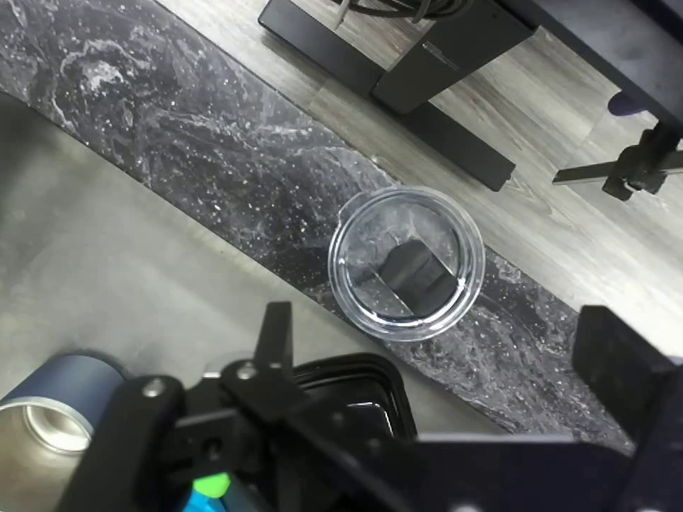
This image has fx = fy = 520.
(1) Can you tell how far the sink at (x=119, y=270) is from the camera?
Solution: From where the picture was taken, the sink at (x=119, y=270) is about 43.2cm away.
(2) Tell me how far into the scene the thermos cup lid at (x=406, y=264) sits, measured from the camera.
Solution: The z-distance from the camera to the thermos cup lid at (x=406, y=264) is 29.5cm.
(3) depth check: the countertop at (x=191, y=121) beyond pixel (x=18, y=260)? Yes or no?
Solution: no
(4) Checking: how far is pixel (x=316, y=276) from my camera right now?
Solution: The depth at pixel (x=316, y=276) is 30.3cm.
